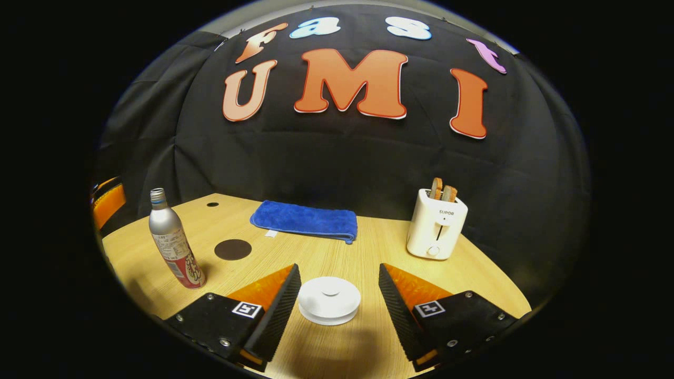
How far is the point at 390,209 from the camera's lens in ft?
1.91

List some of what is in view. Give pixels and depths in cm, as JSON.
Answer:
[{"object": "wooden bench", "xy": [368, 252], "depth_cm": 38.2}, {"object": "folded blue towel", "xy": [305, 220], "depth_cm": 50.2}, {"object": "white toaster", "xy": [437, 229], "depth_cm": 31.8}, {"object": "coaster", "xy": [233, 250], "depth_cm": 31.2}, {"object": "teacup lid", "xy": [329, 299], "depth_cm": 15.8}]

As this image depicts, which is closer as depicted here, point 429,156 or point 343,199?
point 429,156

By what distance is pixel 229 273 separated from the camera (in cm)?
23.6

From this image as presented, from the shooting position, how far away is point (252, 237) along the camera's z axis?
15.36 inches

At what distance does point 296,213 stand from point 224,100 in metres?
0.68

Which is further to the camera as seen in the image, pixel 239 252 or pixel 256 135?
pixel 256 135

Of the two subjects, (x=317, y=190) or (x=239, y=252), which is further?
(x=317, y=190)

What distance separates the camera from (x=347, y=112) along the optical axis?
1.570 feet

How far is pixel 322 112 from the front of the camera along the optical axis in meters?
0.49

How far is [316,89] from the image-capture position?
1.507 feet

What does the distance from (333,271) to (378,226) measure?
0.28 metres

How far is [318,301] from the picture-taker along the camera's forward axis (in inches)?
6.12

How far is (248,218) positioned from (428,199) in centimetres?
53.6

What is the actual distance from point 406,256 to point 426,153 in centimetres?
36.1

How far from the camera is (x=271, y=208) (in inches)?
21.17

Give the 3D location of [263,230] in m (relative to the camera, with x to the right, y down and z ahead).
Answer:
(-0.215, 0.117, 0.439)

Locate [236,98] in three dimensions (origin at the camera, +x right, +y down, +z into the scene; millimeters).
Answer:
(-440, -471, 512)
